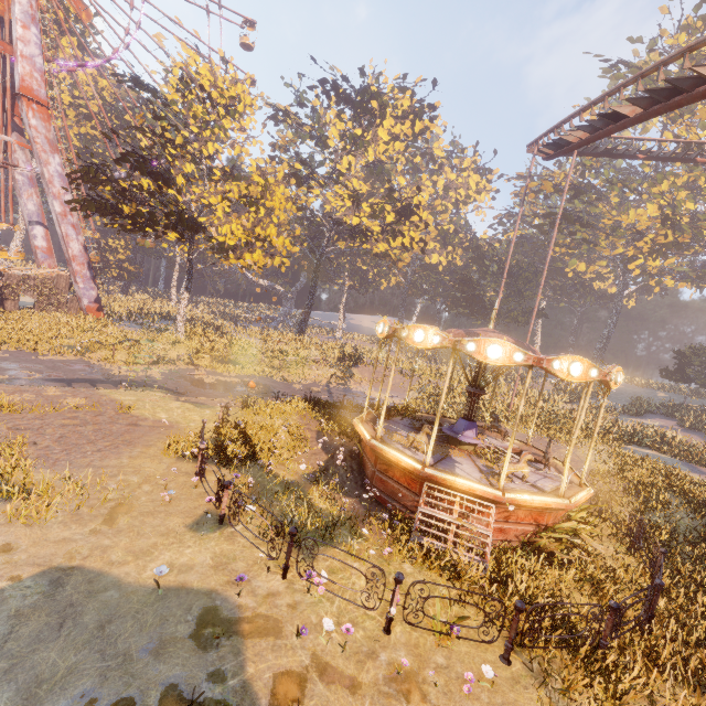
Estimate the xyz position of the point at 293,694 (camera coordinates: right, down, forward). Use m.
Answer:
(-0.77, 4.47, 4.62)

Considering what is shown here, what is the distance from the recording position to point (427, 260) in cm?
5881

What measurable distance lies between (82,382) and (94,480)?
10483 millimetres

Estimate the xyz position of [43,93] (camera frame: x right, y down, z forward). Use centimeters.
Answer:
(-2204, -1850, 2514)

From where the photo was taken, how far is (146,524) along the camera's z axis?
7156 millimetres

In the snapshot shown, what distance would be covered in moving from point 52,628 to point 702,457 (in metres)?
26.6

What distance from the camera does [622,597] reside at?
26.3 feet

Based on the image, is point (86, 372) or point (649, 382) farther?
point (649, 382)

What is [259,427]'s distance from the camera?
1306 cm

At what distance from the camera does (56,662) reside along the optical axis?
4.40m

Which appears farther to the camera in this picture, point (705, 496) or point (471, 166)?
point (471, 166)

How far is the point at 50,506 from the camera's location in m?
6.88

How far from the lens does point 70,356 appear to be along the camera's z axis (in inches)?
795

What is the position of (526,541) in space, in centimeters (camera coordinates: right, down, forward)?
(466, 505, 947)

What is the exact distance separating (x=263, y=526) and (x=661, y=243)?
47.2 meters

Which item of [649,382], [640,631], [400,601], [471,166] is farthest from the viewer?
[471,166]

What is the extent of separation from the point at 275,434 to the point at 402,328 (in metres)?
6.25

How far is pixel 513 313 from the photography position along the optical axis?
154ft

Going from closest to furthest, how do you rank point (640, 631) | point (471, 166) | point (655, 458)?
point (640, 631), point (655, 458), point (471, 166)

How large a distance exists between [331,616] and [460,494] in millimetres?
4585

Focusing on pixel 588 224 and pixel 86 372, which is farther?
pixel 588 224

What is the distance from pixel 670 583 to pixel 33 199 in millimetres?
45986

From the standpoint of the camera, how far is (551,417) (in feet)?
71.8
